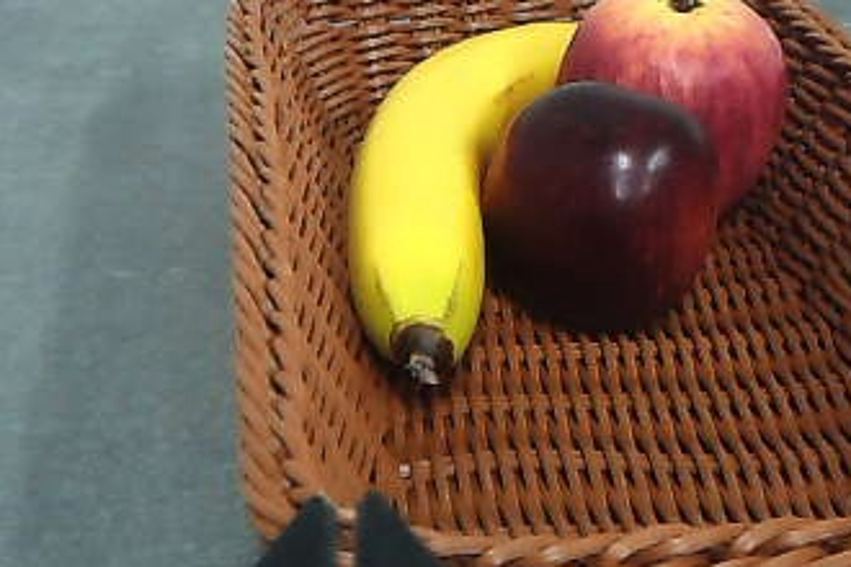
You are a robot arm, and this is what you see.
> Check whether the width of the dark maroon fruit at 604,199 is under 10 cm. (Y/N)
Y
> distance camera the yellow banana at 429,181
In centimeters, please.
31.7
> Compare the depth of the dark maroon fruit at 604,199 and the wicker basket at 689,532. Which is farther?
dark maroon fruit
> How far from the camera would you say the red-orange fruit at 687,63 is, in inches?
13.1
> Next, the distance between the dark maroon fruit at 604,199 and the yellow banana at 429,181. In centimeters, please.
4.8
